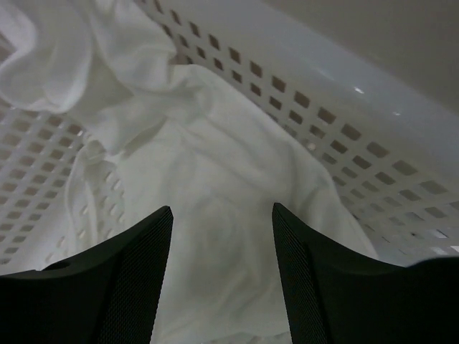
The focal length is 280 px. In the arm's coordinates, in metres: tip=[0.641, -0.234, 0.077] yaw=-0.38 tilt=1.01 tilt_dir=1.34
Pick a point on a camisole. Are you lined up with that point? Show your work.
Camisole: pixel (216, 165)
Where the gripper would land if it went straight down: (238, 210)
Offset right in the picture ≈ -0.012 m
Offset up in the picture ≈ 0.031 m
Picture right, in the arm's axes = (cos(yaw), sin(yaw)) = (cos(-0.38), sin(-0.38)) = (0.929, -0.371)
Picture up, in the arm's axes = (-sin(yaw), cos(yaw)) = (0.371, 0.929)
Move = offset right × picture right + offset up × picture up = -0.012 × (0.929, -0.371) + 0.031 × (0.371, 0.929) = (0.000, 0.033) m
Target = tip + move = (0.641, -0.234) + (0.000, 0.033) = (0.641, -0.201) m
Distance to move = √(0.000² + 0.033²) = 0.033 m
Lined up (within 0.02 m)? 0.033 ≥ 0.02, so no
